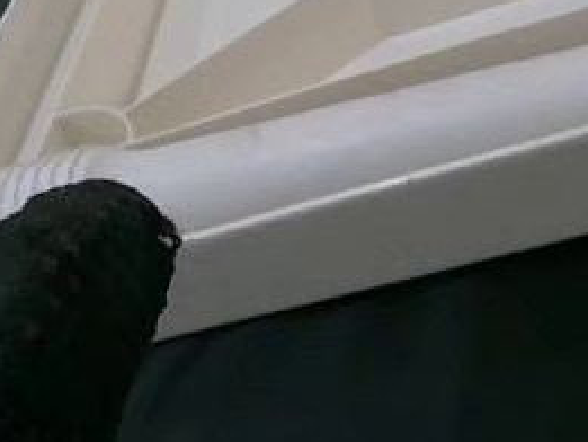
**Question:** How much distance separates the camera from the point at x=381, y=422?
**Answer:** About 0.201 metres

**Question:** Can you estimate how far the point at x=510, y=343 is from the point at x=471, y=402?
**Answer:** About 0.016 metres

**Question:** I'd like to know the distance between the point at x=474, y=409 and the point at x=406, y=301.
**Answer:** About 0.033 metres

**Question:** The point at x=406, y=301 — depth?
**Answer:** About 0.218 metres

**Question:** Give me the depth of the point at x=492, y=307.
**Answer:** About 0.207 metres

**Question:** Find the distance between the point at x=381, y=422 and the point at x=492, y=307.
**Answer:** About 0.035 metres

